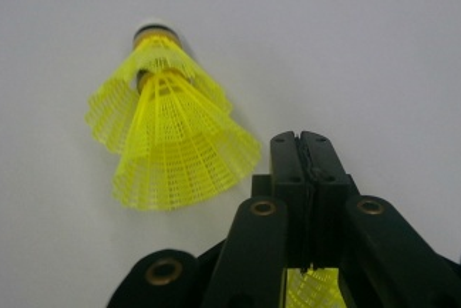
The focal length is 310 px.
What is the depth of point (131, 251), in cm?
15.2
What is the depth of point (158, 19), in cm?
20.6
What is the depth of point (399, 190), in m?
0.184
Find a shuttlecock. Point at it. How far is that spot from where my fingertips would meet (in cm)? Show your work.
Where the fingertips would meet: at (295, 154), depth ≈ 11.2 cm
Shuttlecock: at (157, 117), depth ≈ 14.4 cm
Ahead = object depth − fingertip depth = 14.4 − 11.2 = 3.2 cm
Right of the fingertips ≈ -6.2 cm
Down from the fingertips ≈ -1.5 cm
Distance = √(ahead² + right² + down²) = √(3.2² + (-6.2)² + (-1.5)²) = 7.1 cm
